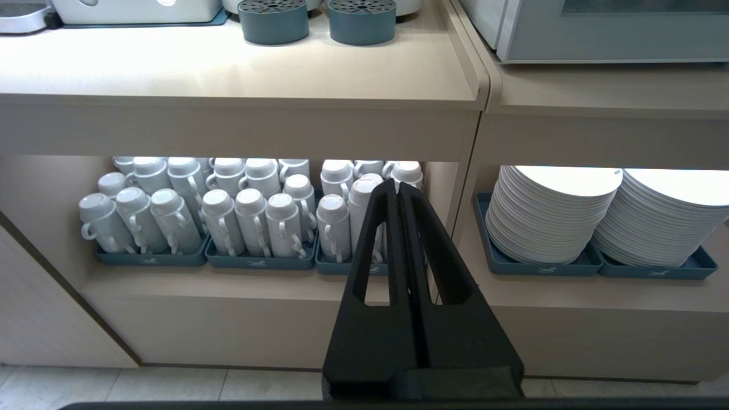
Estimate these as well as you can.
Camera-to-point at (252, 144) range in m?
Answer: 0.546
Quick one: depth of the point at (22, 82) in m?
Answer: 0.525
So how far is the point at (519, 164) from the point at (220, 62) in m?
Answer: 0.489
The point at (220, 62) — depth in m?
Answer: 0.580
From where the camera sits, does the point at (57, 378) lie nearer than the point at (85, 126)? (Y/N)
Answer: N
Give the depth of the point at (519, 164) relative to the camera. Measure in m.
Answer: 0.563
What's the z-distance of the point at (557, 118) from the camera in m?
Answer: 0.500
